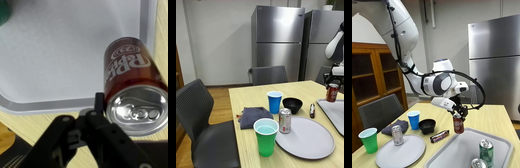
Operator: How much distance lies between the point at 70,40 and the point at 133,57, point to point?
a. 6 inches b. 11 inches c. 44 inches d. 22 inches
Robot: a. 6 inches
Operator: How much distance separates the camera from the dark red Dr Pepper can at 131,63?
a. 12 inches b. 6 inches c. 1 inch d. 3 inches
Robot: b. 6 inches
Operator: Depth-wise, the point at 70,40 or the point at 42,119: which comes first?
a. the point at 70,40 b. the point at 42,119
Robot: a. the point at 70,40
Operator: Can you measure the point at 22,11 to the dark red Dr Pepper can at 131,63?
a. 7 inches b. 12 inches c. 5 inches d. 3 inches
Robot: a. 7 inches
Operator: Who's closer to the camera, the point at 150,97 or the point at 133,57?
a. the point at 150,97 b. the point at 133,57
Robot: a. the point at 150,97
Operator: Which is the far one, the point at 22,11 or the point at 46,78?
a. the point at 46,78 b. the point at 22,11
Robot: a. the point at 46,78
